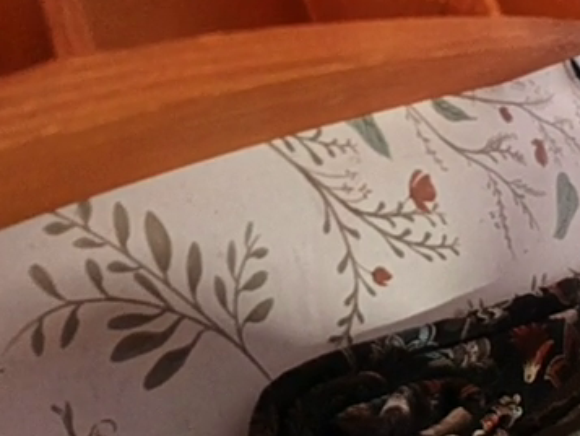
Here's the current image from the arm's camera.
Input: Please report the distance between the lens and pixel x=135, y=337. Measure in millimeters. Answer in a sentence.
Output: The z-distance from the camera to pixel x=135, y=337 is 97 millimeters.
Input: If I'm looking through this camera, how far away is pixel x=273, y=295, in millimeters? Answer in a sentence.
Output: From the lens, pixel x=273, y=295 is about 116 millimeters away.
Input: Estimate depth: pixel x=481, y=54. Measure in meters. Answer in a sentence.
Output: The depth of pixel x=481, y=54 is 0.098 meters.
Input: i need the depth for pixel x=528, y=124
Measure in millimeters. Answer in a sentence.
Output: The range from the camera to pixel x=528, y=124 is 196 millimeters.
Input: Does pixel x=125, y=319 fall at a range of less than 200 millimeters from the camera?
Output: yes
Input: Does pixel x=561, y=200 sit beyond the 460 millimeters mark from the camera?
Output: no
